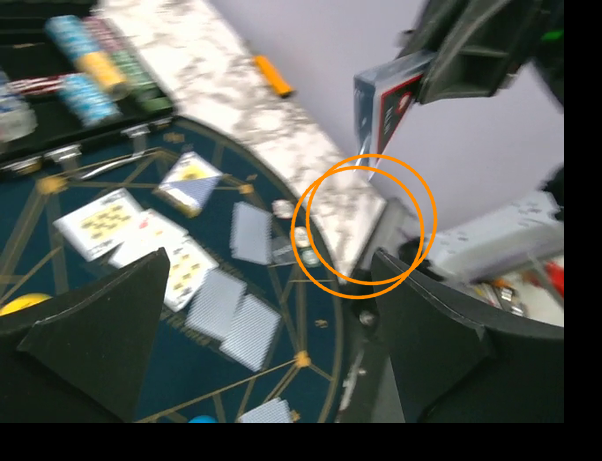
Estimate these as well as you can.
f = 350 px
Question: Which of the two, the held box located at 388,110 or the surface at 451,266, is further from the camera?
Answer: The surface at 451,266.

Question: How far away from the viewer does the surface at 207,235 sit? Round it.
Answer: 51 cm.

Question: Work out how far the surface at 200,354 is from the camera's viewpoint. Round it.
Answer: 43 cm.

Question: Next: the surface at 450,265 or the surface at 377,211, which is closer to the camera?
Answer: The surface at 450,265.

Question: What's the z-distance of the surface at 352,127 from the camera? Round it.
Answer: 85 cm.

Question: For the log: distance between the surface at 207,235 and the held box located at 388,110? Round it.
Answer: 41 cm.

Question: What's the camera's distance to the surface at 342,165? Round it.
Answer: 84 cm.

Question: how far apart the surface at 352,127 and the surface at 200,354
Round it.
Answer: 64 cm.

